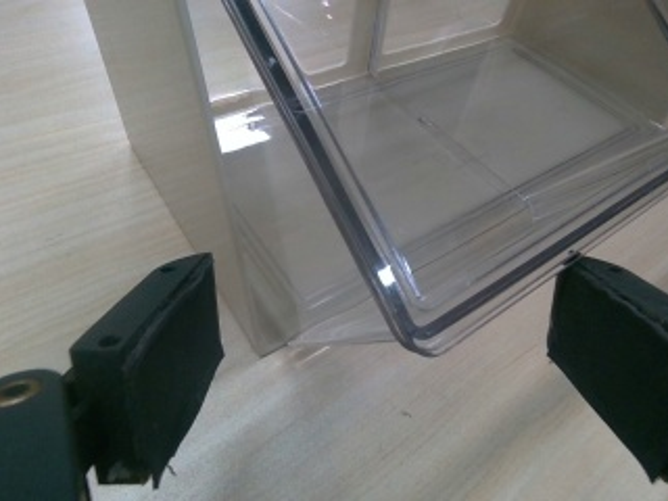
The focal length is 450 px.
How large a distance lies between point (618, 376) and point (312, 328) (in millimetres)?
97

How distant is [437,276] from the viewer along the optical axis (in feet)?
0.58

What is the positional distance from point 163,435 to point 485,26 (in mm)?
326

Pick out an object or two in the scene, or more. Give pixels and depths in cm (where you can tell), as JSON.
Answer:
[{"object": "white cabinet wall", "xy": [159, 115]}, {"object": "drawer", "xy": [483, 134], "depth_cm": 23.6}]

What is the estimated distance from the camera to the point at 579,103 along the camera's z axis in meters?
0.27

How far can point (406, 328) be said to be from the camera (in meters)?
0.07

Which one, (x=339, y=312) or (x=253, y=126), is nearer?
(x=339, y=312)

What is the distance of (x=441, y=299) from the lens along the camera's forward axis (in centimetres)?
7.6

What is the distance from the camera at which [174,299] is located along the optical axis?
0.08 meters

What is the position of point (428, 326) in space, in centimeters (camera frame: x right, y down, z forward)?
(1.5, 1.2, 7.3)

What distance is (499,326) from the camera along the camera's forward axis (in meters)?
0.17

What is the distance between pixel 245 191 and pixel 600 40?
0.23 meters

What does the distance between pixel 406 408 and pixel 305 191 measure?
10.0 cm

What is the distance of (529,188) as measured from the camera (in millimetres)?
214

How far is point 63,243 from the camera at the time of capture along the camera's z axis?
0.17 metres

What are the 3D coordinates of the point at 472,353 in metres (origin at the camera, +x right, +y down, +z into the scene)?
(0.049, 0.036, 0.158)

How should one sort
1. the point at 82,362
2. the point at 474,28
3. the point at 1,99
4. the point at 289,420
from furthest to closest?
the point at 474,28 > the point at 1,99 > the point at 289,420 > the point at 82,362

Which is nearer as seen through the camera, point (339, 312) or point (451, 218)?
point (339, 312)
